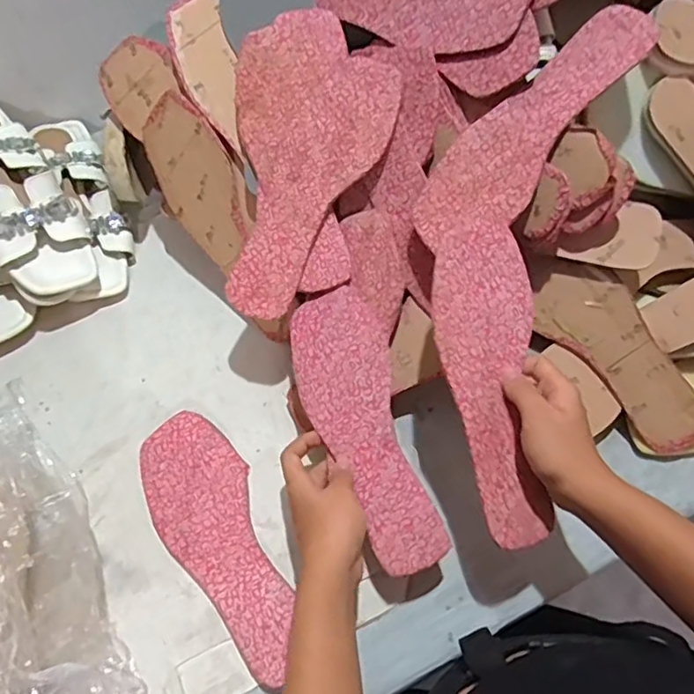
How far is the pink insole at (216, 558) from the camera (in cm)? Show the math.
Endpoints: (172, 417), (272, 692)
Real size ≈ 25.1 cm
Size in pixels = √((272 - 172)² + (692 - 417)²) = 293 px
Focal length ≈ 610 px
Depth = focal length × real size / size in pixels = 610 × 25.1 / 293 = 52.3 cm
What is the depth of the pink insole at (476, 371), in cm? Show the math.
Endpoints: (477, 225), (509, 549)
Real size ≈ 24.3 cm
Size in pixels = √((509 - 477)² + (549 - 225)²) = 326 px
Depth = focal length × real size / size in pixels = 610 × 24.3 / 326 = 45.5 cm
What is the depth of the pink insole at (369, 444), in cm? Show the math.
Endpoints: (320, 296), (407, 575)
Real size ≈ 24.4 cm
Size in pixels = √((407 - 320)² + (575 - 296)²) = 292 px
Depth = focal length × real size / size in pixels = 610 × 24.4 / 292 = 51.0 cm
